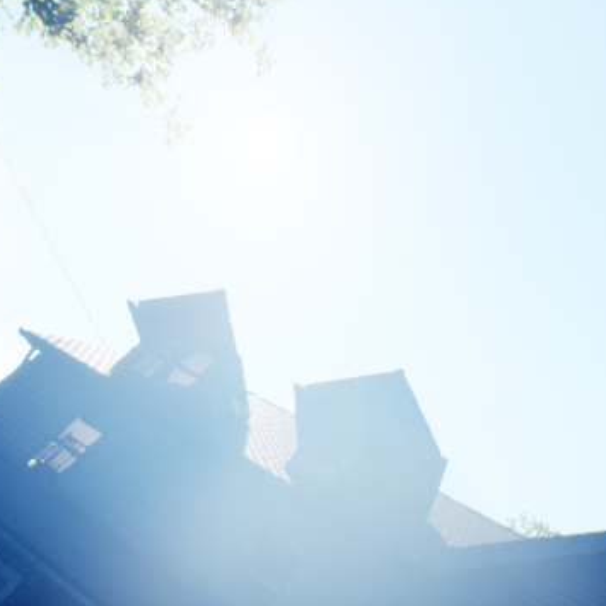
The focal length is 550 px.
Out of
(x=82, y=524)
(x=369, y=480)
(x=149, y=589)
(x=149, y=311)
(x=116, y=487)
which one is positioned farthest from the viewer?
(x=369, y=480)

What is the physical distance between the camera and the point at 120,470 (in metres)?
10.7

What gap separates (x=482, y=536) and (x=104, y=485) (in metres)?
8.68

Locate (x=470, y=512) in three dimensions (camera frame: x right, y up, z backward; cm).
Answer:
(466, -596, -1465)

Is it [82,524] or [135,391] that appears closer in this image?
[82,524]

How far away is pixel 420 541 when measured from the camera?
993 cm

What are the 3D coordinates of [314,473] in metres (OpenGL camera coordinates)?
(0.24, -3.54, -10.74)

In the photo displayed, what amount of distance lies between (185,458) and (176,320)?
431cm

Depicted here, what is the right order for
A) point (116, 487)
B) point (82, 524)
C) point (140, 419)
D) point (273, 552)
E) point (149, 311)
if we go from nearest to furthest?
point (82, 524) < point (116, 487) < point (140, 419) < point (273, 552) < point (149, 311)

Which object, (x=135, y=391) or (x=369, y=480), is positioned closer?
(x=135, y=391)

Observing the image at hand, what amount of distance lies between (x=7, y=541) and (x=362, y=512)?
6.10 metres

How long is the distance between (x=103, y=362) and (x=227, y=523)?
5591mm

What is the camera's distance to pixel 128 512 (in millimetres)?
9974

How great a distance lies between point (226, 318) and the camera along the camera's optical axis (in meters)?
13.2

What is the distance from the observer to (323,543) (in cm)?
947

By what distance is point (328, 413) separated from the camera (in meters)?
11.8

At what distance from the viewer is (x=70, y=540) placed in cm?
888

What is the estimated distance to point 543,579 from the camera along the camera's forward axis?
8929 mm

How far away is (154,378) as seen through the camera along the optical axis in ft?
41.6

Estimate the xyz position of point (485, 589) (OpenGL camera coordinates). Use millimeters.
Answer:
(3122, -4959, -8820)

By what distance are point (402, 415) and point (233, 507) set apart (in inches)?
164

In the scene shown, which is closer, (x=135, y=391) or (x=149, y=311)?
(x=135, y=391)

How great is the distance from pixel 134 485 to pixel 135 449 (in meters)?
0.85
